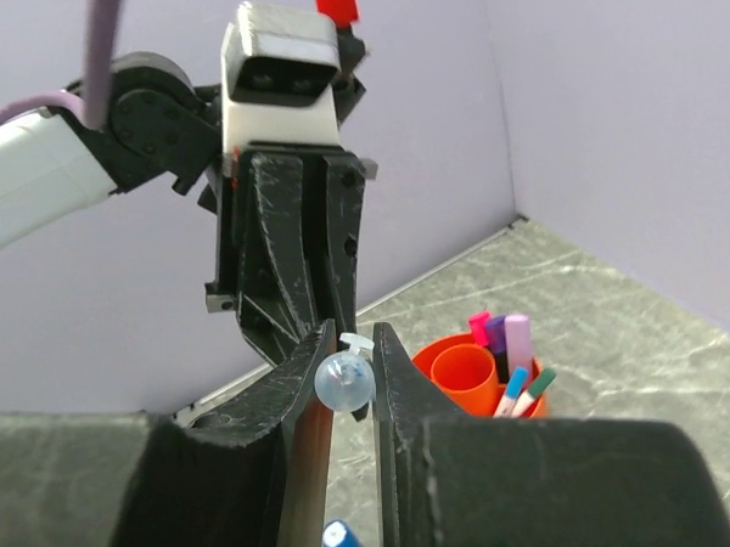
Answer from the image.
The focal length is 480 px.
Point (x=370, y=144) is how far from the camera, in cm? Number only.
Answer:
69.0
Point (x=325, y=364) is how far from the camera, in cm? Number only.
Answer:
11.1
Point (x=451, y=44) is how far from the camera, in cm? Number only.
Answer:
66.8
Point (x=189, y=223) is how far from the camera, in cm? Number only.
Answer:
64.3
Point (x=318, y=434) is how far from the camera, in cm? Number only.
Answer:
10.0
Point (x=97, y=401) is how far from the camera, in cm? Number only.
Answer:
71.9
